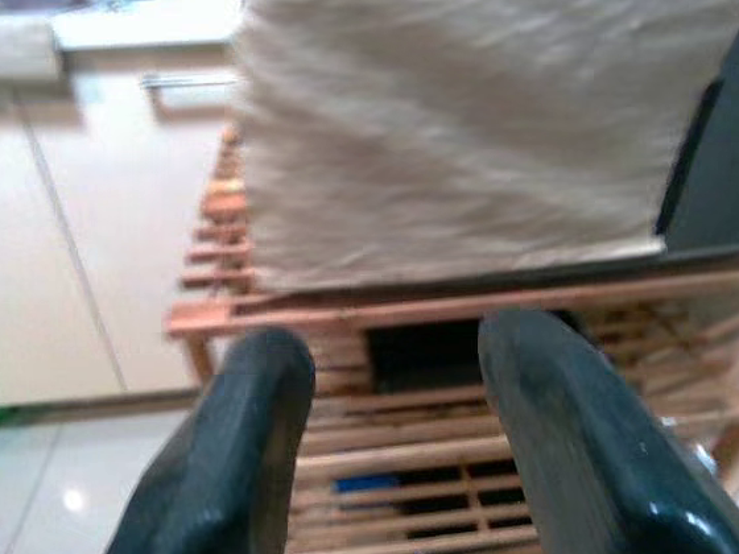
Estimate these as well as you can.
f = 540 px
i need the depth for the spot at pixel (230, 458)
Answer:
61 mm, roughly.
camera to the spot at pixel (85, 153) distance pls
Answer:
It's about 834 mm away.
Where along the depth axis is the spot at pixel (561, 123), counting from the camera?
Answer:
360 mm or so.
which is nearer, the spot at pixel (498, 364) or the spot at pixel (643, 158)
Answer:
The spot at pixel (498, 364) is closer.
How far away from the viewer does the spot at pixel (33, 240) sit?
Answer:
That's 905 mm.
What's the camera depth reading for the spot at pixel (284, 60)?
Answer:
Somewhere near 322 mm.
